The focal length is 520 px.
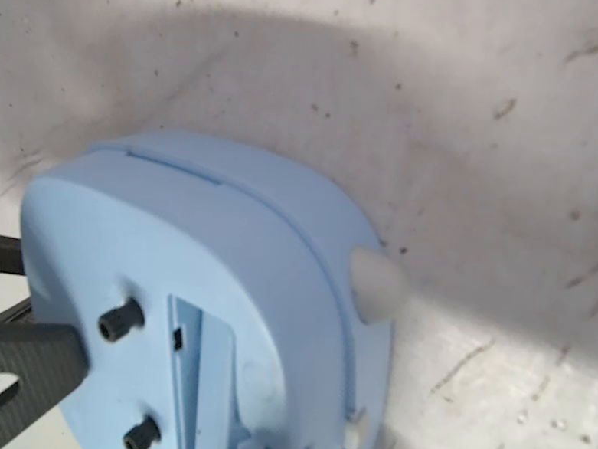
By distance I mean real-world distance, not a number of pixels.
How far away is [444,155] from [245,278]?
4.2 centimetres

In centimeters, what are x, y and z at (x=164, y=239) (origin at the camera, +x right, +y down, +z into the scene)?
(-2.6, 0.2, 9.4)

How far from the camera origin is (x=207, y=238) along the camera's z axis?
9.1 centimetres

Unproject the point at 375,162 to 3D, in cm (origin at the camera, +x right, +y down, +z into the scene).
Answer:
(1.4, -1.2, 10.7)

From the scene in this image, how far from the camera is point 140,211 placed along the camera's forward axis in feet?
0.314

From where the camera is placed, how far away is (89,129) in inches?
6.23

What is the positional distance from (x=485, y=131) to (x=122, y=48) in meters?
0.096

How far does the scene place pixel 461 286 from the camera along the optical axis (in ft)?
0.349

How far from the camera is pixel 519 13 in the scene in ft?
0.278

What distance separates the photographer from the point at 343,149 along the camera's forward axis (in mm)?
110

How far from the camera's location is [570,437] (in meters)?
0.105

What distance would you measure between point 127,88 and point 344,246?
0.080 metres

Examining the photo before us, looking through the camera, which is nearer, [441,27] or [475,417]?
[441,27]

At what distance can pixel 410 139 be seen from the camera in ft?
0.333

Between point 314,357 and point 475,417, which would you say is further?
point 475,417

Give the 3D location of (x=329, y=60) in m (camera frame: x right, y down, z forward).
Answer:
(0.005, -0.031, 0.105)

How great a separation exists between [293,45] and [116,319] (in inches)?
2.53

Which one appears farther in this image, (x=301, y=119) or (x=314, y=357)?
(x=301, y=119)

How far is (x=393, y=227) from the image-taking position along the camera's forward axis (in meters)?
0.110

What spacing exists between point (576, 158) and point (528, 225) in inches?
0.51

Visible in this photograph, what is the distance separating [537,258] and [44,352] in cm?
10.7
